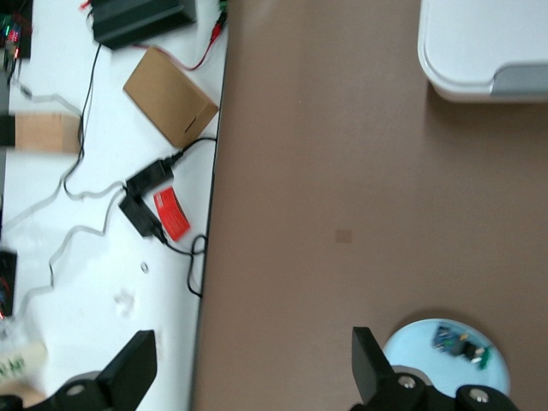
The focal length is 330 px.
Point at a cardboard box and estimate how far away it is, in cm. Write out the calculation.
Position in the image: (169, 96)
Edge pixels: (138, 65), (201, 132)
Apparent size = √((201 - 138)² + (132 - 65)²) = 92 px
True size ≈ 20.6 cm
Distance = focal length × true size / apparent size = 330 × 20.6 / 92 = 73.9 cm
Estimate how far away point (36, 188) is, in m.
0.920
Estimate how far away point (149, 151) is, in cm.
76.5
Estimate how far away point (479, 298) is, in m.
0.528
